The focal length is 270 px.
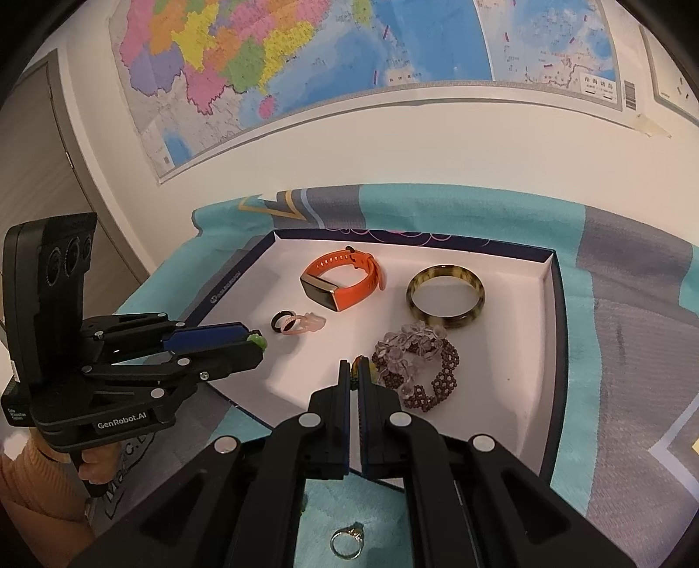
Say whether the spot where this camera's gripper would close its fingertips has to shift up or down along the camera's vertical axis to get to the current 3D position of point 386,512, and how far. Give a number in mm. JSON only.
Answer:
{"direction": "down", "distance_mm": 76}

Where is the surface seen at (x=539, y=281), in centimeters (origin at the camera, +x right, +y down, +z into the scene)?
(15.6, -1.7, 18.2)

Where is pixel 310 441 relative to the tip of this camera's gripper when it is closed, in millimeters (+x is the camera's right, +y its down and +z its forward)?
(-13, 5, -57)

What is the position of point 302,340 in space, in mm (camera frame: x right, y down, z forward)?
(-39, 30, 210)

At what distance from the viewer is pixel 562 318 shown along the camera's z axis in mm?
128

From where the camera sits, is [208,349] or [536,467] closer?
[536,467]

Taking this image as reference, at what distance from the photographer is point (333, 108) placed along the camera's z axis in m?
0.247

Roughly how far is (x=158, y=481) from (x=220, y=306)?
18.5 cm

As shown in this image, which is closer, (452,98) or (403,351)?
(403,351)

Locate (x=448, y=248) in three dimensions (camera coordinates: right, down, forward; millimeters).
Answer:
(82, -45, 213)

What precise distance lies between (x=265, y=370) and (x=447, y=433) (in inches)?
5.50

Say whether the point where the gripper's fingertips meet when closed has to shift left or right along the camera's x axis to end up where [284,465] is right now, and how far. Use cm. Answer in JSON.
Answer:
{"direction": "left", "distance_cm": 1.8}

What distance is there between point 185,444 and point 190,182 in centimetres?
54.3

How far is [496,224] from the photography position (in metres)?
0.234

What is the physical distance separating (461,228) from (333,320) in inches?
6.50

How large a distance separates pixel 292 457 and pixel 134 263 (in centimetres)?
151.9

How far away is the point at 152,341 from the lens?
144mm

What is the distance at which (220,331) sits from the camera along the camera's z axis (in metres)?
0.165

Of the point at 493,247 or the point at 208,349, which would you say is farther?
the point at 493,247

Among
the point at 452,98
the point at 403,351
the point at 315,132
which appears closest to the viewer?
the point at 403,351

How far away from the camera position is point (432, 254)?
22.3cm

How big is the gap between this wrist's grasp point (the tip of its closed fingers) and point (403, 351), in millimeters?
47

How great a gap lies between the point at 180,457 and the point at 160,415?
0.114 meters

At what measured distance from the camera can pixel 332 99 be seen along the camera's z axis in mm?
238

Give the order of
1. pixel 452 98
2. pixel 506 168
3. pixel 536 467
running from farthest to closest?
pixel 506 168
pixel 452 98
pixel 536 467

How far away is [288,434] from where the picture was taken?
70mm

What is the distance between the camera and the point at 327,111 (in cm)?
25.3
